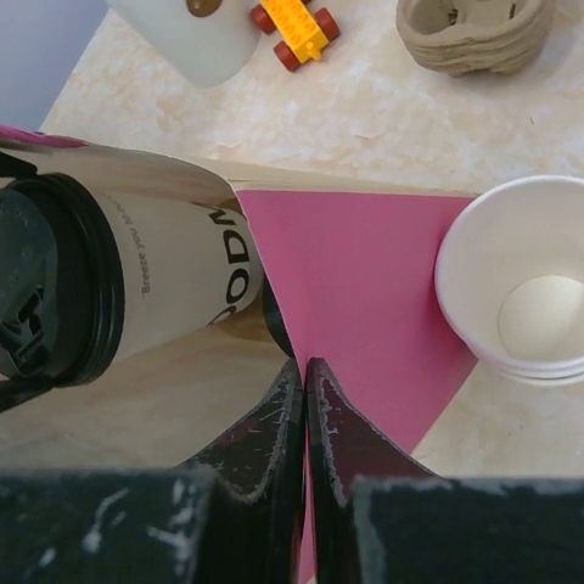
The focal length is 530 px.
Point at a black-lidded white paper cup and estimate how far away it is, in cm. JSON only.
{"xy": [107, 270], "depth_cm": 19.8}
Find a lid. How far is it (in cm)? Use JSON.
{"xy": [43, 267], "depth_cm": 19.4}
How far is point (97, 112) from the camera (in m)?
0.64
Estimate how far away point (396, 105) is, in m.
0.45
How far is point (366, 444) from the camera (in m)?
0.09
